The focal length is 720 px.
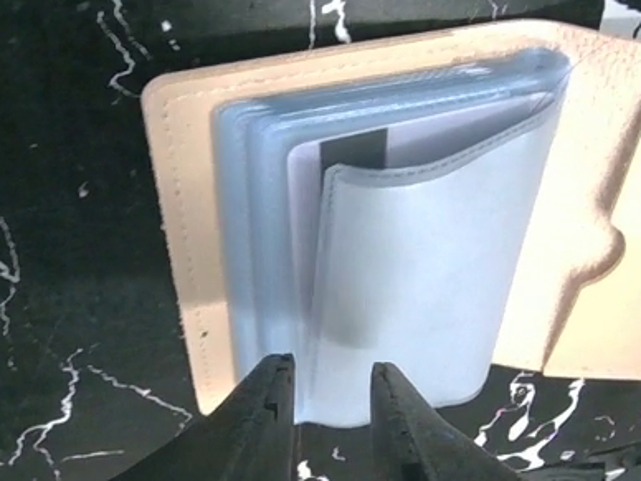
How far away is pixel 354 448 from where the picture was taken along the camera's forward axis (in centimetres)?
23.3

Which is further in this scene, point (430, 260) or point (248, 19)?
point (430, 260)

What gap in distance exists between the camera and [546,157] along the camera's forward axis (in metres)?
0.15

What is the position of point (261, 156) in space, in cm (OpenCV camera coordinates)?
(-1.0, -1.5, 13.1)

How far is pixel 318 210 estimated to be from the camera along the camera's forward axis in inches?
5.54

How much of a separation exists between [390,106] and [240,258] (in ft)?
0.15

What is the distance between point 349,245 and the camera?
5.67 inches

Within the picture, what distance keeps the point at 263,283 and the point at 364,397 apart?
49 millimetres

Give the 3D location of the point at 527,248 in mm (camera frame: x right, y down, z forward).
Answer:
(51, 2, 174)

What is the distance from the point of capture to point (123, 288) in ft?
0.53

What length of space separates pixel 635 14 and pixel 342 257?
7.8 centimetres

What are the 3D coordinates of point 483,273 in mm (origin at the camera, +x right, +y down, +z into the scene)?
(37, 8, 163)

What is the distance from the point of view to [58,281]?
0.15m

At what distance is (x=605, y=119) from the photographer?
149mm

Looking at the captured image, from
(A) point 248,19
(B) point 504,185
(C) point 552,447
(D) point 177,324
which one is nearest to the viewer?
(A) point 248,19

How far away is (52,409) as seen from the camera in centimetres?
18.1

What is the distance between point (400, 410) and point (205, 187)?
0.06m

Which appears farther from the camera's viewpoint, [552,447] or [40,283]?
[552,447]

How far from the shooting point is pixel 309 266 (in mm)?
151

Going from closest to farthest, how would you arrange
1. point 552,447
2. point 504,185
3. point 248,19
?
point 248,19
point 504,185
point 552,447

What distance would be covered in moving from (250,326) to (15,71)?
0.244 feet

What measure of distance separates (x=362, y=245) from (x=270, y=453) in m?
0.05

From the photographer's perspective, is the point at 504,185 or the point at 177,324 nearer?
the point at 504,185
